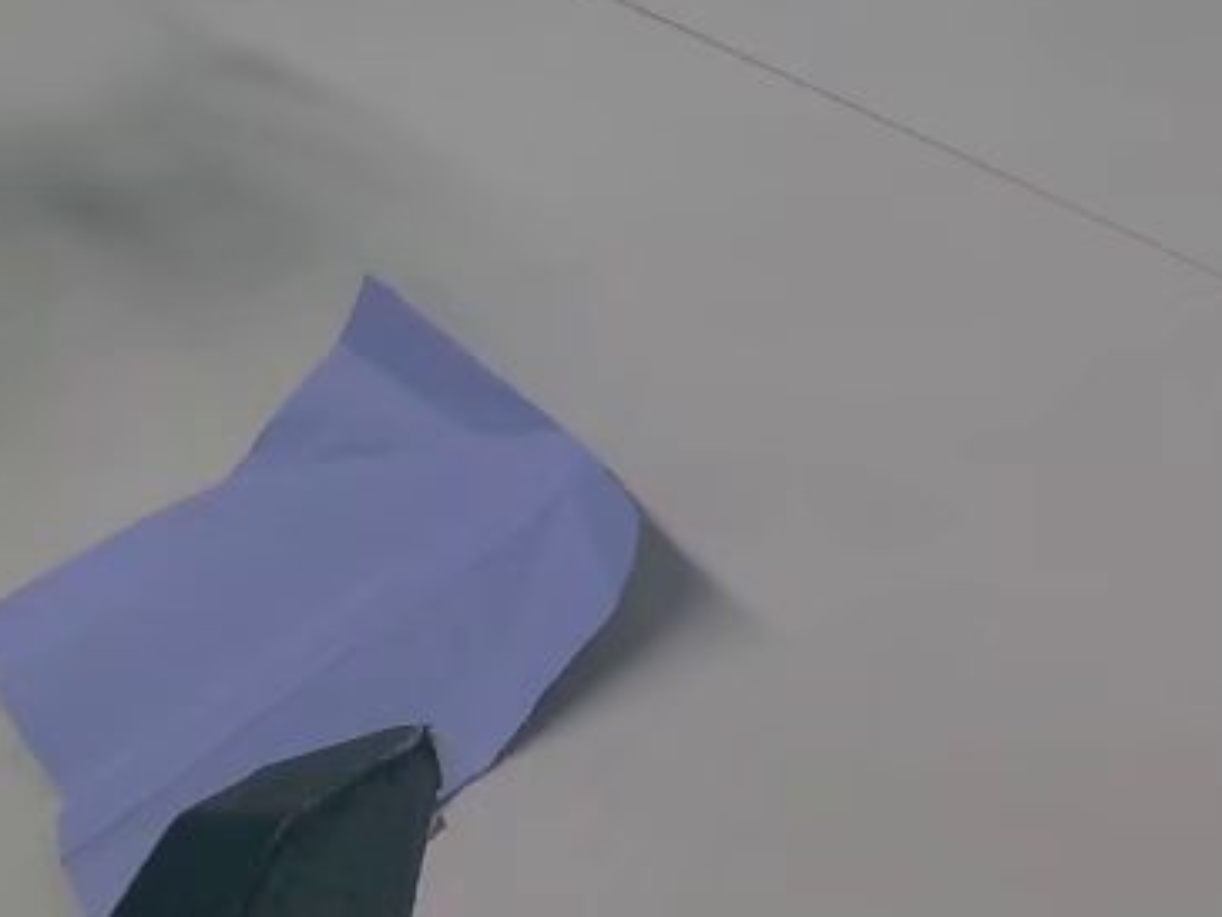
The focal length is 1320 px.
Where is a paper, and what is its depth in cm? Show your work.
Pixel: (417, 549)
Endpoints: (60, 835), (550, 420)
Size in the image = √((550 − 60)² + (835 − 420)²) = 642 px
True size ≈ 12.8 cm
Depth = focal length × true size ÷ size in the image = 1320 × 12.8 ÷ 642 = 26.3 cm
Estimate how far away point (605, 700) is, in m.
0.25
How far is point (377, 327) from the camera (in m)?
0.31
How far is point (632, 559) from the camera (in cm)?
25.5
